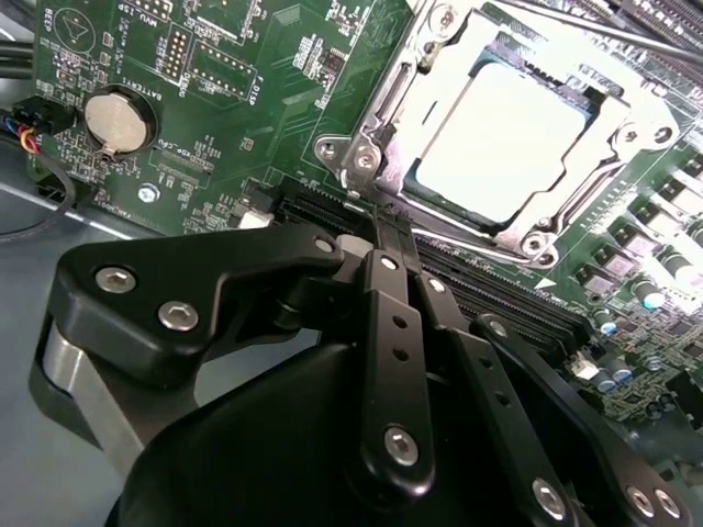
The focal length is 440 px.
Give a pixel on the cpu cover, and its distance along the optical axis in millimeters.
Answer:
[438, 68], 126 millimeters

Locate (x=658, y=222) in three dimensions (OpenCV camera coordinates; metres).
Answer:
(0.108, -0.014, 0.151)

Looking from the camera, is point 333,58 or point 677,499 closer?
point 677,499

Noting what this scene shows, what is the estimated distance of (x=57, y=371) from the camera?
0.073 meters

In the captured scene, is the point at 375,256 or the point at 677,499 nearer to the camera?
the point at 677,499

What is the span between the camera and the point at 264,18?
0.417 ft

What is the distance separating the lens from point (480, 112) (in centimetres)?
13.1

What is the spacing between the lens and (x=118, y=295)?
0.070 m

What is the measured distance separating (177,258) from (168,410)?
1.15 inches

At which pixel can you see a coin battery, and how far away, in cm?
(115,122), 14.1 cm

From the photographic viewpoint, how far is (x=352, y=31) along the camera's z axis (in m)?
0.128

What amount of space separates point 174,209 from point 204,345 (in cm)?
11.0

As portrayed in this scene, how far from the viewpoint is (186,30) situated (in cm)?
13.0

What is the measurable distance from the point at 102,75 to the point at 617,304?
0.695 feet

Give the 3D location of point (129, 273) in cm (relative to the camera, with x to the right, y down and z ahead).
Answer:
(-3.8, 0.2, 7.5)

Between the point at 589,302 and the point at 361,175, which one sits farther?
the point at 589,302

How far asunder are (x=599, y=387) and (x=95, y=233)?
0.224 meters

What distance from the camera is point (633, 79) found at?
0.425ft

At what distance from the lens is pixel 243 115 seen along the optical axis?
0.144m

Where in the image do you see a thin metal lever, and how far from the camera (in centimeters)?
(462, 245), 16.5 centimeters
